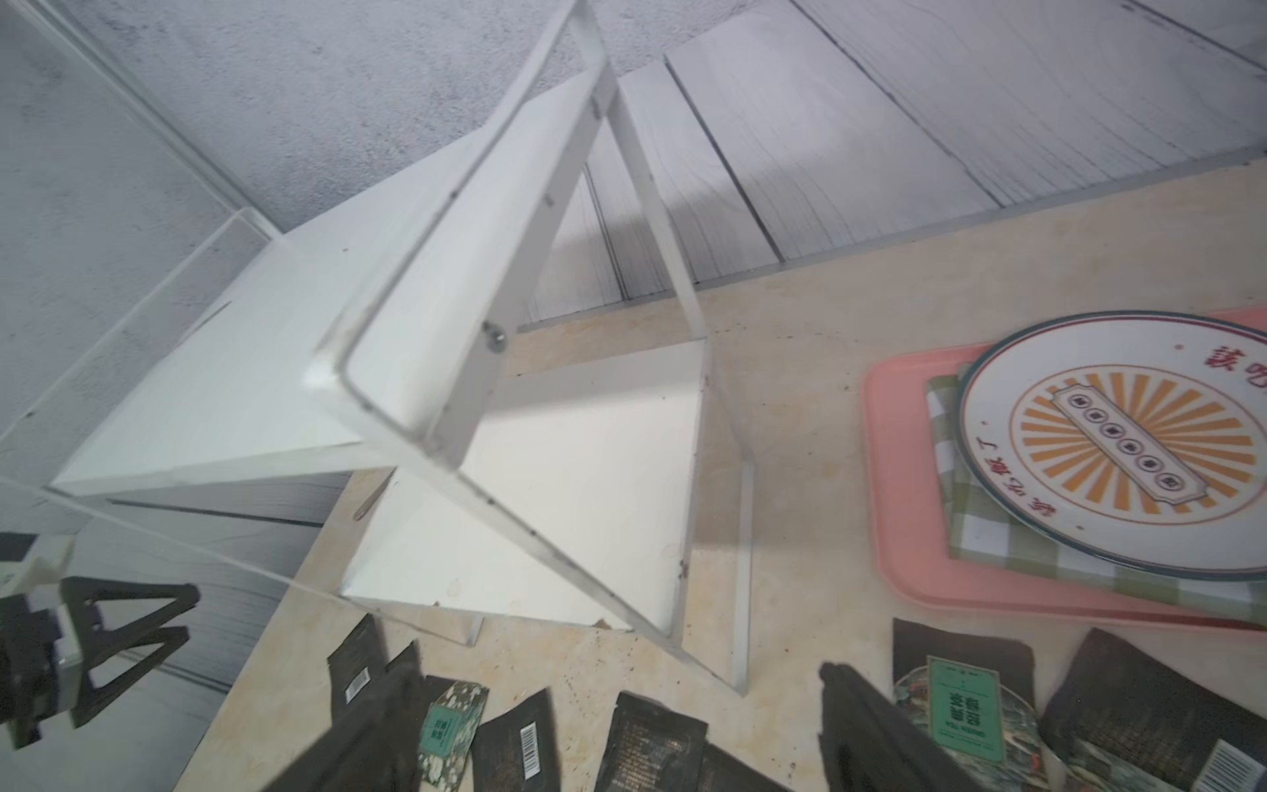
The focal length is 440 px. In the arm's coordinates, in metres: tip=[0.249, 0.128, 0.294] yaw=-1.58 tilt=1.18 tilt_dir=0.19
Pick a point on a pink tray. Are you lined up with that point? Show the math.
Pink tray: at (899, 480)
Spot straight below the gripper: (806, 761)
Error right in the picture ≈ 0.112 m
Error up in the picture ≈ 0.171 m
Picture right, in the arm's axes = (cos(yaw), sin(yaw)) = (cos(-1.58), sin(-1.58)) = (-0.009, -1.000)
Picture up, in the arm's axes = (-sin(yaw), cos(yaw)) = (1.000, -0.009)
Move = error right × picture right + error up × picture up = 0.112 × (-0.009, -1.000) + 0.171 × (1.000, -0.009) = (0.170, -0.114) m
Goal = tip + move = (0.249, 0.128) + (0.170, -0.114) = (0.419, 0.014) m
Length of the move = √(0.170² + (-0.114)²) = 0.205 m
Lined up (within 0.02 m)? 0.205 ≥ 0.02, so no
